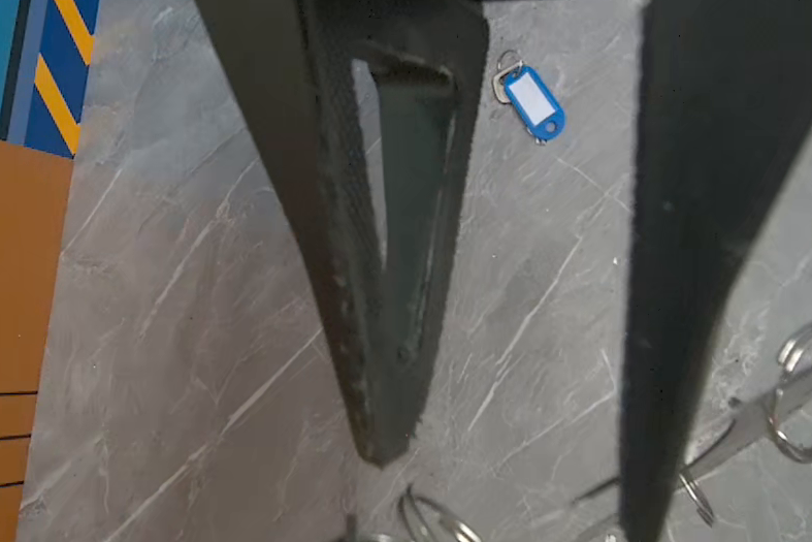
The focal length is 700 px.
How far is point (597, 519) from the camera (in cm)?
36.5
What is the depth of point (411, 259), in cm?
12.5
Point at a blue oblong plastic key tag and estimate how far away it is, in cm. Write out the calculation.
Position in the image: (543, 119)
Endpoints: (510, 68), (556, 136)
Size in pixels = sqrt((556 - 510)^2 + (136 - 68)^2) = 82 px
Physical size: about 4.8 cm
Depth = focal length * physical size / size in pixels = 700 * 4.8 / 82 = 41.0 cm
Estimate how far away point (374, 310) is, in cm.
10.8
